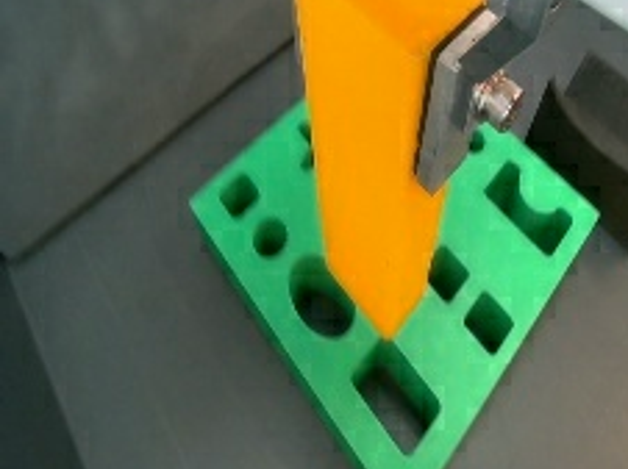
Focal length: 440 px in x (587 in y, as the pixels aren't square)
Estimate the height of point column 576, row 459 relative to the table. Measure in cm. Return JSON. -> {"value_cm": 0.0}
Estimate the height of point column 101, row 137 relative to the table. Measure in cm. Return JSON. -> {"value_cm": 2.8}
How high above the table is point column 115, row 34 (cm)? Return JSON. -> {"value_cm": 6.8}
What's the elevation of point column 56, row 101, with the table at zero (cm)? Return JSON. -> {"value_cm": 5.7}
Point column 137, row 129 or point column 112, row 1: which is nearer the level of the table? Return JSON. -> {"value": "point column 137, row 129"}
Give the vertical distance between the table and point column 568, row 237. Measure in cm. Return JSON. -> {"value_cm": 4.8}
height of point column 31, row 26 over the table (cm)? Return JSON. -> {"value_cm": 9.3}
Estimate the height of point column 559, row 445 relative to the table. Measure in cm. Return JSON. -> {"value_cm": 0.0}
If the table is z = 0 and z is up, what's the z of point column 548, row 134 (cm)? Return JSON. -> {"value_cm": 3.4}
